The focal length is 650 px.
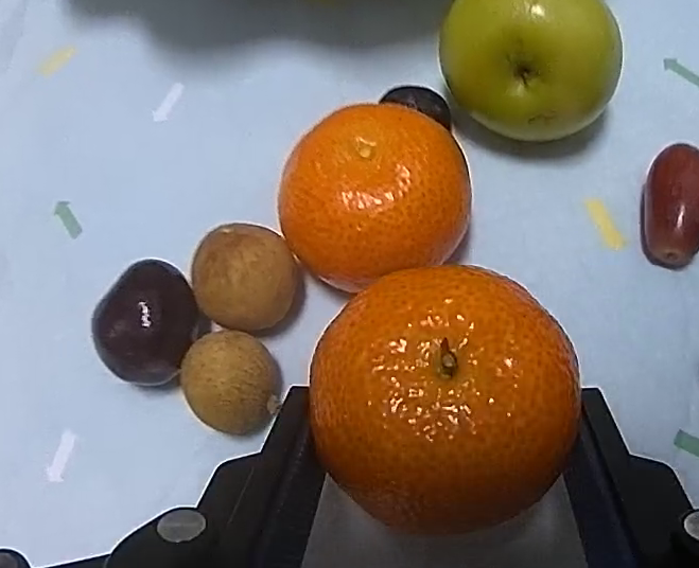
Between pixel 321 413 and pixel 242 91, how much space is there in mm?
125

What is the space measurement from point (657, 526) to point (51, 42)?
0.241 metres

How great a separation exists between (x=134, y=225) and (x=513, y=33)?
11.6cm

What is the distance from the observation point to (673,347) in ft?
0.474

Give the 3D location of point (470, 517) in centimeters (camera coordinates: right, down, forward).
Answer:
(1.8, 3.7, 9.8)

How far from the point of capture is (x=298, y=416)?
0.110 metres

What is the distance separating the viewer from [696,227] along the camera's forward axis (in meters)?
0.144

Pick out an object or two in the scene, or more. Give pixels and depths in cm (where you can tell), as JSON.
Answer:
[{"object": "red date", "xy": [680, 203], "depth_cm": 14.5}, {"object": "green apple", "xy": [531, 50], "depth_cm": 14.4}, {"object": "light blue cloth", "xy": [6, 113], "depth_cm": 20.6}, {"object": "small dark fruit", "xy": [417, 103]}]

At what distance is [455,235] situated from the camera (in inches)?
5.79

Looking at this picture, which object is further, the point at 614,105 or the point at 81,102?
the point at 81,102

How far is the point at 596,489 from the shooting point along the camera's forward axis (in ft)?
0.293

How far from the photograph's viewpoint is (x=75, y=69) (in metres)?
0.209

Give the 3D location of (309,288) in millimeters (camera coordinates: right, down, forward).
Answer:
(-10, 1, 165)

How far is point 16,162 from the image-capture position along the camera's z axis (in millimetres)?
197

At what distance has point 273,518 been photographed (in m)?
0.086

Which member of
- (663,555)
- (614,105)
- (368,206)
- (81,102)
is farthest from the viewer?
(81,102)

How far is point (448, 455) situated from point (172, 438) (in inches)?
3.41

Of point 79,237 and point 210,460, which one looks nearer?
point 210,460
